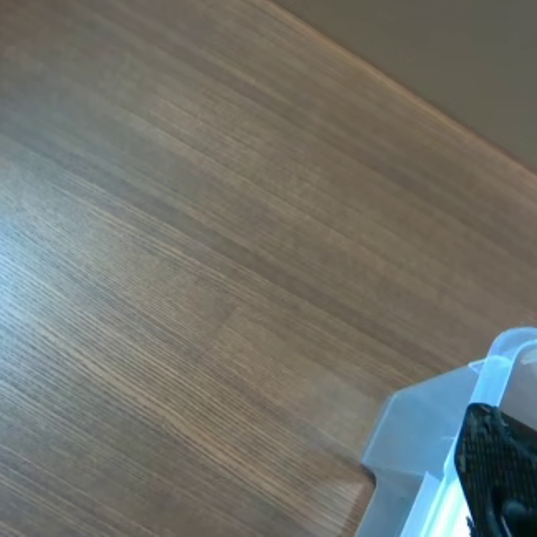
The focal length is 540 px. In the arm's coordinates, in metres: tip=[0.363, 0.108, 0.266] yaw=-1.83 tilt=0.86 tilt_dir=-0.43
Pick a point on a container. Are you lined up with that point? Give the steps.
Container: pixel (531, 378)
Going straight down, the gripper lands at: (114, 448)
Gap right in the image: about 0.229 m
Gap up in the image: about 0.039 m
Image right, in the arm's axes = (cos(yaw), sin(yaw)) = (cos(-1.83), sin(-1.83)) = (-0.256, -0.967)
Image up, in the arm's axes = (-sin(yaw), cos(yaw)) = (0.967, -0.256)
Move = gap right * image right + gap up * image up = 0.229 * (-0.256, -0.967) + 0.039 * (0.967, -0.256) = (-0.021, -0.231) m
Target = tip + move = (0.363, 0.108) + (-0.021, -0.231) = (0.342, -0.123) m
Distance to move = sqrt((-0.021)^2 + (-0.231)^2) = 0.232 m
Lined up (within 0.02 m)? 0.232 >= 0.02, so no
